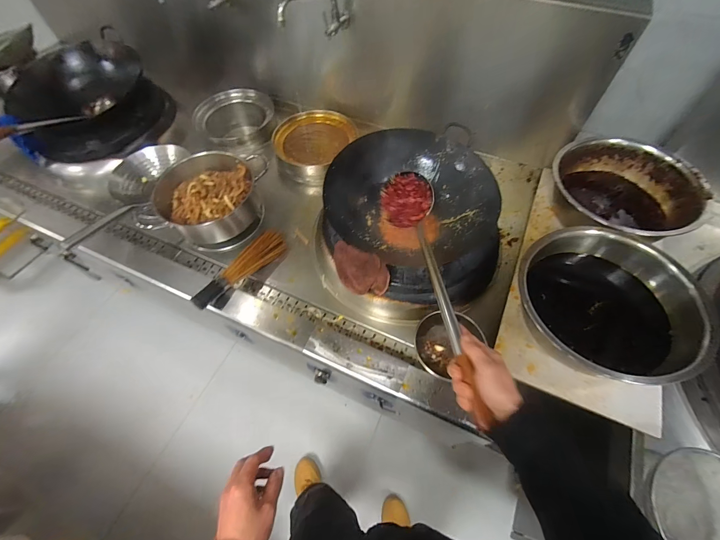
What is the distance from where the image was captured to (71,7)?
1502mm

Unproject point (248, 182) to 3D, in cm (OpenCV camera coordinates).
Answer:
(-34.0, -26.7, 98.1)

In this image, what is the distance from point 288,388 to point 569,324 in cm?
119.9

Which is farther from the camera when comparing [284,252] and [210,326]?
[210,326]

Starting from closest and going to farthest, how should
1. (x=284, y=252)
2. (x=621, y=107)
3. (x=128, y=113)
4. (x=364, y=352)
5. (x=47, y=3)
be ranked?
(x=364, y=352) < (x=284, y=252) < (x=128, y=113) < (x=621, y=107) < (x=47, y=3)

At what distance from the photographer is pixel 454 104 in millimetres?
1755

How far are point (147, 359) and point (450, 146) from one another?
1710mm

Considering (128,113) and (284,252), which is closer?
(284,252)

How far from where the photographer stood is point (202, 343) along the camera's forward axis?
1.586m

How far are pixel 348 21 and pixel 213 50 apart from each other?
99.4cm

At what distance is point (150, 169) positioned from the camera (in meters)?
1.076

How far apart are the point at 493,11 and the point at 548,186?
2.945ft

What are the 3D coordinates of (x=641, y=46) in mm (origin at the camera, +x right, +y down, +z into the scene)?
(986, -784, 1134)

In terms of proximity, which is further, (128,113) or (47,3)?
(47,3)

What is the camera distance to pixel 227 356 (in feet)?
5.041

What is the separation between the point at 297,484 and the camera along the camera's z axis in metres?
1.220

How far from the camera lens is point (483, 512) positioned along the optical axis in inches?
46.51

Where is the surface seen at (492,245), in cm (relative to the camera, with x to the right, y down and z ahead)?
(36.9, -6.7, 90.0)

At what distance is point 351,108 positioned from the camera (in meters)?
1.296

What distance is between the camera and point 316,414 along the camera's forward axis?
4.901 ft

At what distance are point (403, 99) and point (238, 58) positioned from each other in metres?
0.722

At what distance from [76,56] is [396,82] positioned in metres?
1.154

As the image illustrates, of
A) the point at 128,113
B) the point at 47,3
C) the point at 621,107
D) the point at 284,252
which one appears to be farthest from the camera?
the point at 47,3
